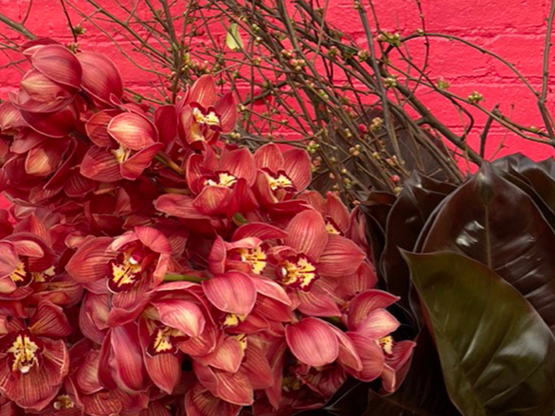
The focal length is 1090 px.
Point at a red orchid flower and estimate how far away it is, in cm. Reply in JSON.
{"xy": [33, 358], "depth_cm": 99.3}
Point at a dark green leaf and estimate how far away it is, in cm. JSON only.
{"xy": [490, 354], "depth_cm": 103.6}
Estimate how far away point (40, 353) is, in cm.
99.9
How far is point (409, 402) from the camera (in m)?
1.07
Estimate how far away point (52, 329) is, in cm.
100.2
